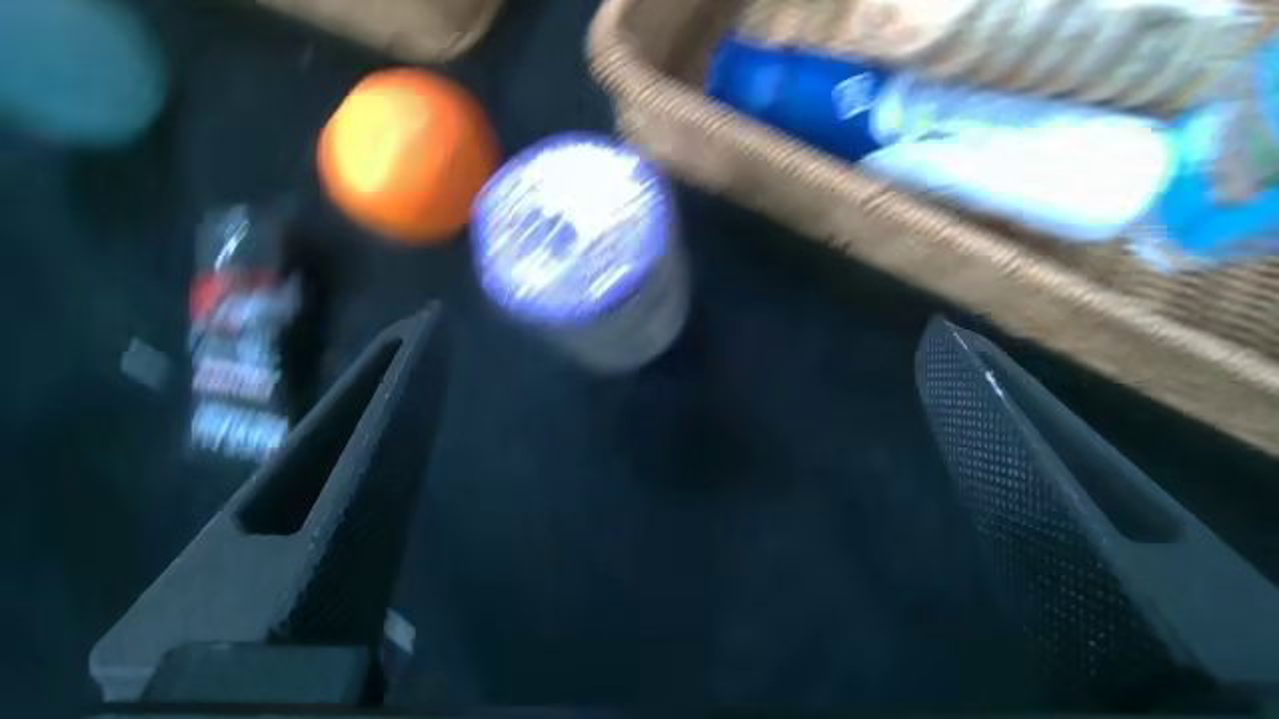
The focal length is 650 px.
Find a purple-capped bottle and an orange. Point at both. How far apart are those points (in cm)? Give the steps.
Purple-capped bottle: pixel (574, 228), depth ≈ 20.6 cm
Orange: pixel (406, 156), depth ≈ 27.9 cm
Offset in the image plane ≈ 9.2 cm
Depth offset = 27.9 - 20.6 = 7.3 cm
Distance = sqrt(offset in the image plane^2 + depth offset^2) = sqrt(9.2^2 + 7.3^2) = 11.7 cm
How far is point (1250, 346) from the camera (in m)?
0.269
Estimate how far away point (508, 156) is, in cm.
34.1
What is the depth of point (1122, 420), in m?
0.277
